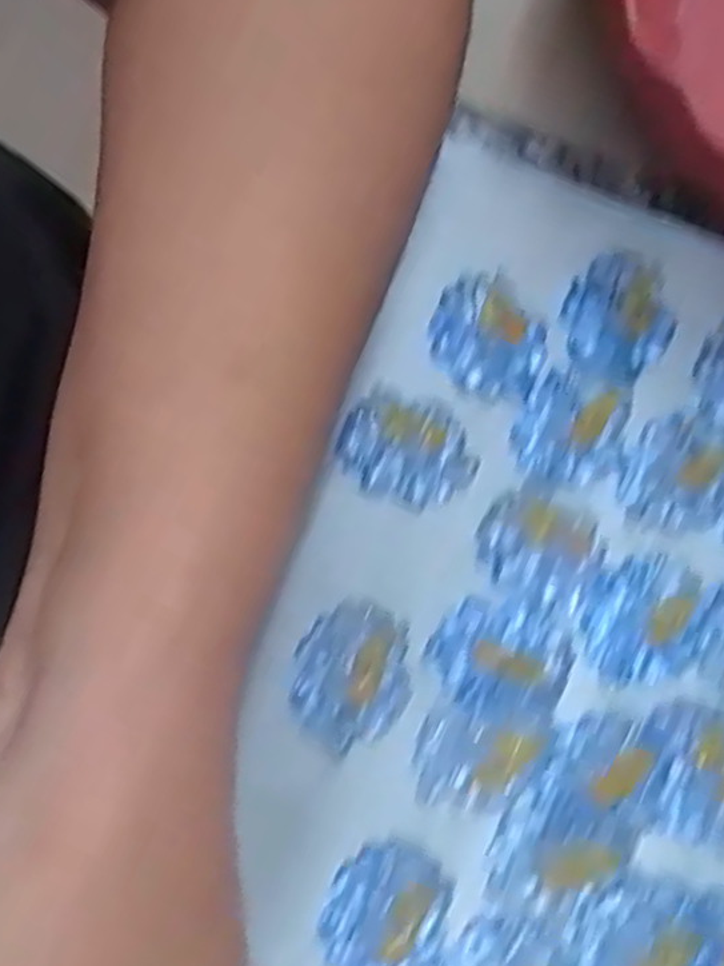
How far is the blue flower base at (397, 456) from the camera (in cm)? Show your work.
Endpoints: (337, 432), (475, 472)
True size ≈ 4.1 cm
Size in the image = √((475 - 337)² + (472 - 432)²) = 144 px
Focal length ≈ 940 px
Depth = focal length × true size / size in the image = 940 × 4.1 / 144 = 26.8 cm
